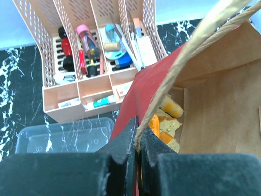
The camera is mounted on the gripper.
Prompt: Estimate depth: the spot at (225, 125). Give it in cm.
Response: 27 centimeters

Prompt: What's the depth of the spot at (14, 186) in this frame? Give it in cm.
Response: 3 centimeters

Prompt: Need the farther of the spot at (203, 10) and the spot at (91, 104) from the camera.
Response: The spot at (203, 10)

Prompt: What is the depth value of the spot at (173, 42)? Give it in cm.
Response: 60 centimeters

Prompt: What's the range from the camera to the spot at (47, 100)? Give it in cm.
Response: 44 centimeters

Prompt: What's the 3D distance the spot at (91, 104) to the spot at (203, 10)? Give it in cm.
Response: 53 centimeters

